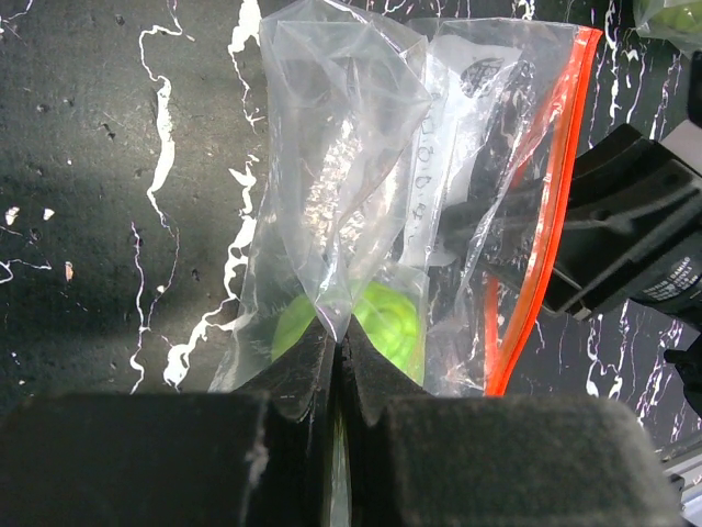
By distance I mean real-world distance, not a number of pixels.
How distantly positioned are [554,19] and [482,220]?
16.3 centimetres

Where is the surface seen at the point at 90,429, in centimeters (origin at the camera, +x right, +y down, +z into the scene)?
(-1.9, 1.2, 3.2)

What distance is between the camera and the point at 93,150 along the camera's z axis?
17.3cm

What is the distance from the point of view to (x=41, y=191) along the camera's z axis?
0.545 feet

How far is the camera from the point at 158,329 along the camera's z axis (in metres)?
0.20

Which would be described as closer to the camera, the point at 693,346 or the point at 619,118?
the point at 693,346

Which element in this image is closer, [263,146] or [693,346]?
[263,146]

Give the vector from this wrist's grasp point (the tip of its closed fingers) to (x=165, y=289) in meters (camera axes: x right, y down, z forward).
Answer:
(-0.080, -0.008, 0.047)

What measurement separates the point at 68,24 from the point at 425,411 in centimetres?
19.9

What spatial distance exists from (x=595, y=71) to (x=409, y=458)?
1.254ft

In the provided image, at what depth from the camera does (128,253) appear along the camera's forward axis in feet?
0.61

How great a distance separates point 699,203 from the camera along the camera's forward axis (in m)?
0.20

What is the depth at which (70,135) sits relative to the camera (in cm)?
16.8

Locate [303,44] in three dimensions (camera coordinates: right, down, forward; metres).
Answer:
(-0.019, -0.104, 0.200)

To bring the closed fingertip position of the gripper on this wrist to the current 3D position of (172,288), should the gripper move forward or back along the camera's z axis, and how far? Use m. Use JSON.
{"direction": "forward", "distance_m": 0.048}

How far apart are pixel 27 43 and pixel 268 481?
189mm

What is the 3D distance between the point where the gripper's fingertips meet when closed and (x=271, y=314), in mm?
83

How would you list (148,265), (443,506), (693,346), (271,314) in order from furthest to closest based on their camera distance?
1. (693,346)
2. (271,314)
3. (148,265)
4. (443,506)

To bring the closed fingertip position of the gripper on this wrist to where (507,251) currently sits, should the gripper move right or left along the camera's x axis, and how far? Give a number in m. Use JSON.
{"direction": "right", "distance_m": 0.094}

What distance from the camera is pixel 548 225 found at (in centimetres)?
22.9

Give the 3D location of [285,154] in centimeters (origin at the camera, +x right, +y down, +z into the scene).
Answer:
(-2.7, -5.3, 20.5)

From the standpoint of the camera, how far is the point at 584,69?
9.29 inches

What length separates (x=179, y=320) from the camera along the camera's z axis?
20.1 centimetres

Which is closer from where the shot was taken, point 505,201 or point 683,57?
point 505,201

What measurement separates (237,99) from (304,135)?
35 mm

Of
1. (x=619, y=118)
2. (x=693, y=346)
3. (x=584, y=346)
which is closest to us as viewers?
(x=693, y=346)

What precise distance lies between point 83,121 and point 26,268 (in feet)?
0.20
